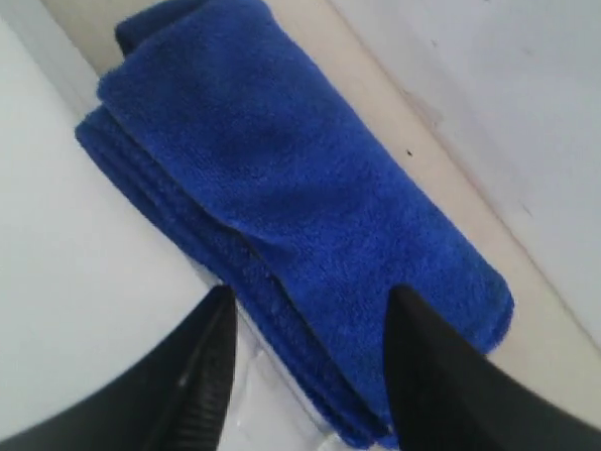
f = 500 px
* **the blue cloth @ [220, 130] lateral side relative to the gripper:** left
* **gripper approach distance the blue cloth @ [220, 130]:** 5 centimetres
